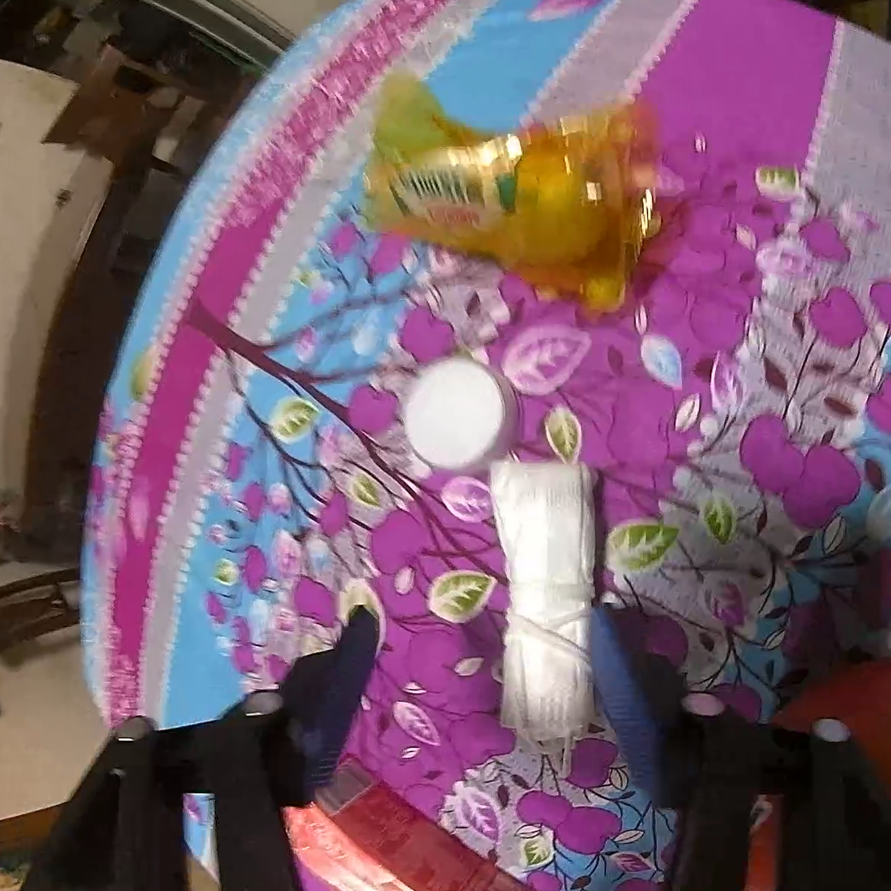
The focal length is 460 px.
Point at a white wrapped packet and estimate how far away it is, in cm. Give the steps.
Pixel: (544, 585)
Opposite edges: (508, 606), (592, 602)
Size in pixels = √((592 - 508)² + (606 - 602)²) = 84 px
Actual size ≈ 2.7 cm
Depth = focal length × actual size / size in pixels = 460 × 2.7 / 84 = 14.8 cm
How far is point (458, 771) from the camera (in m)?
0.17
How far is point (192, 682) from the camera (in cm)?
26.6
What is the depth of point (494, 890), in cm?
15.2
